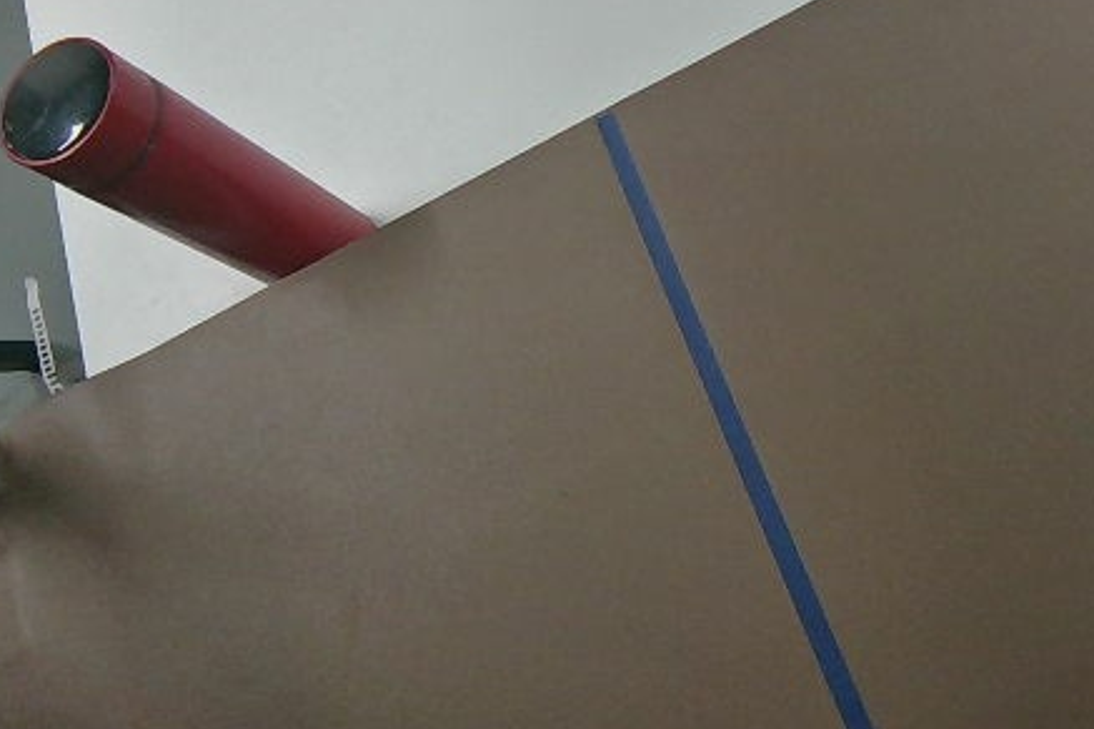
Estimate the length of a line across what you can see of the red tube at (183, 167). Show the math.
Real size ≈ 6.0 cm
Edge pixels: (147, 224), (215, 119)
Size in the image = √((215 - 147)² + (224 - 119)²) = 125 px
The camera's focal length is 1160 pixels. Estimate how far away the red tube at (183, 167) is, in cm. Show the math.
Depth = focal length · real size / size in the image = 1160 · 6.0 / 125 = 55.7 cm
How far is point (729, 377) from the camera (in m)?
0.515
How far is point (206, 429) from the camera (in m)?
0.582
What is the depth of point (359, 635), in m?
0.523
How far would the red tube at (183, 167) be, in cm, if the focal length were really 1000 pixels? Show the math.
Depth = focal length · real size / size in the image = 1000 · 6.0 / 125 = 48.0 cm
